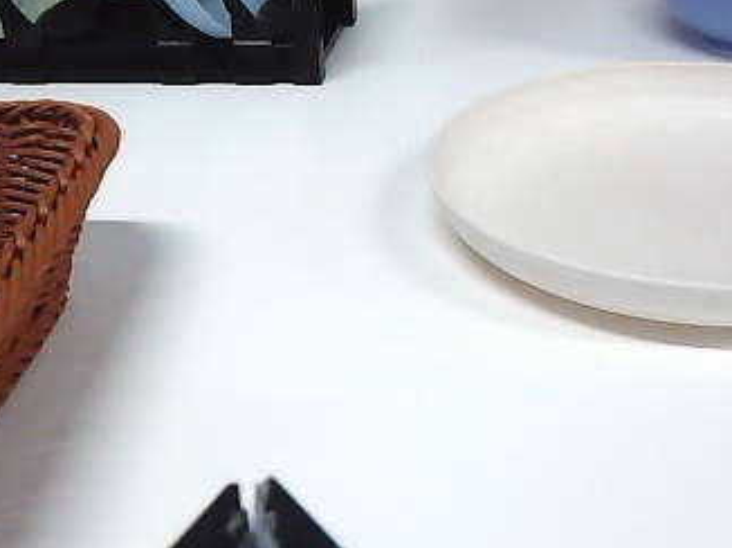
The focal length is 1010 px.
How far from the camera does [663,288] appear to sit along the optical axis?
1.061ft

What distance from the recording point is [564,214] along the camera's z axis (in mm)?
413

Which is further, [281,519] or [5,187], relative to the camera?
[5,187]

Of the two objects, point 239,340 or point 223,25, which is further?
point 223,25

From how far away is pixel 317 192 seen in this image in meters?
0.45

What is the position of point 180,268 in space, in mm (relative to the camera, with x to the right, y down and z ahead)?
(-73, -2, 397)

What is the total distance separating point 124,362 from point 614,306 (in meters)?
0.16

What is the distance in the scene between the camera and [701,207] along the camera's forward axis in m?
0.41

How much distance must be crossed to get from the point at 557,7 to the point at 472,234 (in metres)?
0.33

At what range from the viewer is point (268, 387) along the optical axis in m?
0.33

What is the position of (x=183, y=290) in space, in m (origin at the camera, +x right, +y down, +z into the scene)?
(-0.070, 0.006, 0.382)

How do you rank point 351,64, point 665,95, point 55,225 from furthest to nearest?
point 351,64 → point 665,95 → point 55,225

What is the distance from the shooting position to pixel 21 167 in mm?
371

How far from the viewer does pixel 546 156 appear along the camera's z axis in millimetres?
452

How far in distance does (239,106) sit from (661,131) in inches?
8.38

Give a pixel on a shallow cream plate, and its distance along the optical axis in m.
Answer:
[708,194], 0.421 m

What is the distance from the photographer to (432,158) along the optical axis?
41.4 centimetres

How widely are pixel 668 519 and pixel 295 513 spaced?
18.3cm
